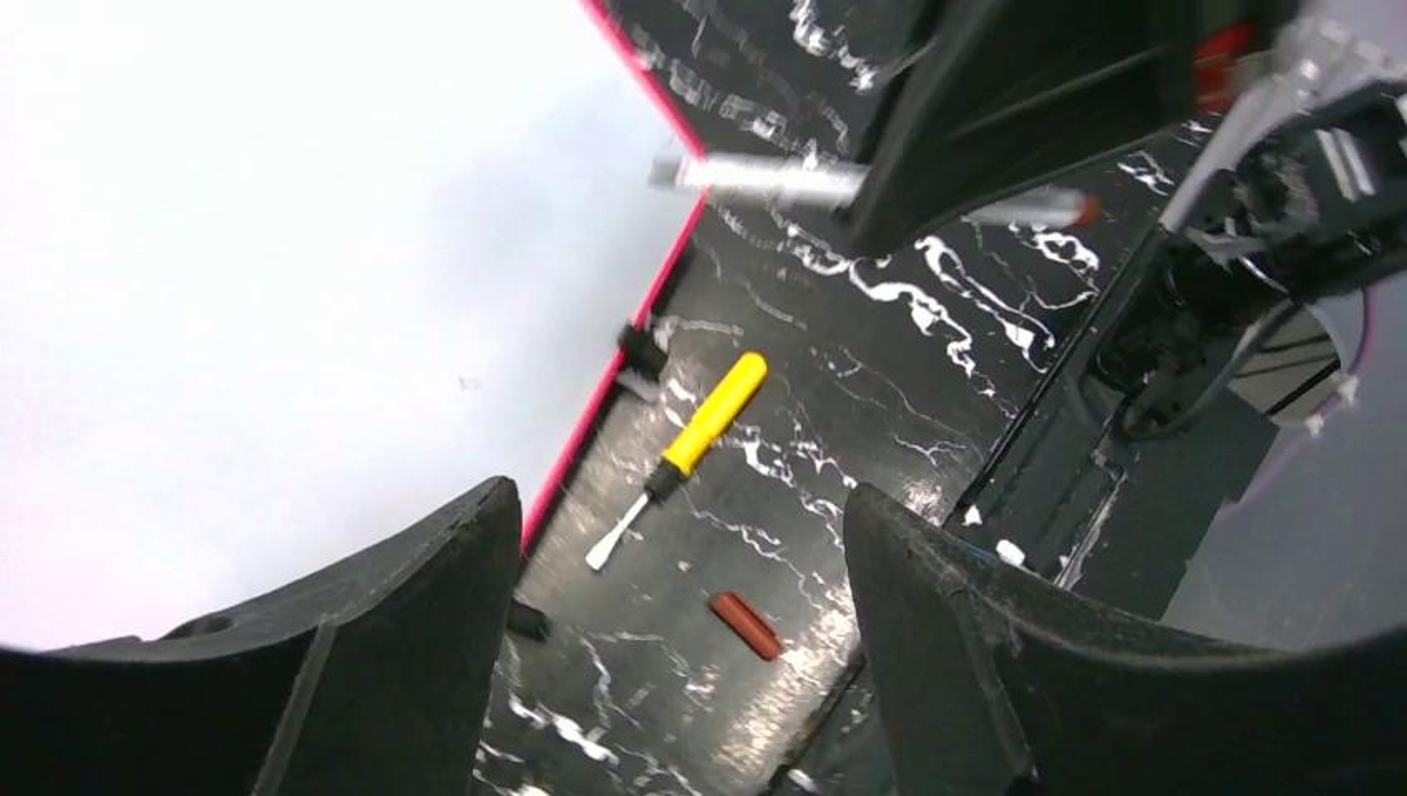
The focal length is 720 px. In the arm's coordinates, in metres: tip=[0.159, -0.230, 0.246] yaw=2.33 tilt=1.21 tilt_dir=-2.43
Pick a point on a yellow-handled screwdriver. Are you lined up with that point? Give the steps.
Yellow-handled screwdriver: at (720, 407)
Where the gripper would land, going straight down: (628, 588)
Error right in the picture ≈ 0.046 m
Error up in the picture ≈ 0.096 m
Picture right, in the arm's axes = (cos(yaw), sin(yaw)) = (cos(2.33), sin(2.33)) = (-0.688, 0.725)
Picture up, in the arm's axes = (-sin(yaw), cos(yaw)) = (-0.725, -0.688)
Move = error right · picture right + error up · picture up = 0.046 · (-0.688, 0.725) + 0.096 · (-0.725, -0.688) = (-0.101, -0.033) m
Goal = tip + move = (0.159, -0.230) + (-0.101, -0.033) = (0.058, -0.263) m
Length of the move = √((-0.101)² + (-0.033)²) = 0.106 m
Lined up (within 0.02 m)? 0.106 ≥ 0.02, so no
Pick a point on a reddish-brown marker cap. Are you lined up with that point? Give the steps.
Reddish-brown marker cap: at (735, 612)
Where the gripper would land, going straight down: (628, 588)
Error right in the picture ≈ 0.053 m
Error up in the picture ≈ -0.012 m
Picture right, in the arm's axes = (cos(yaw), sin(yaw)) = (cos(2.33), sin(2.33)) = (-0.688, 0.725)
Picture up, in the arm's axes = (-sin(yaw), cos(yaw)) = (-0.725, -0.688)
Move = error right · picture right + error up · picture up = 0.053 · (-0.688, 0.725) + (-0.012) · (-0.725, -0.688) = (-0.028, 0.047) m
Goal = tip + move = (0.159, -0.230) + (-0.028, 0.047) = (0.131, -0.183) m
Length of the move = √((-0.028)² + 0.047²) = 0.055 m
Lined up (within 0.02 m)? 0.055 ≥ 0.02, so no
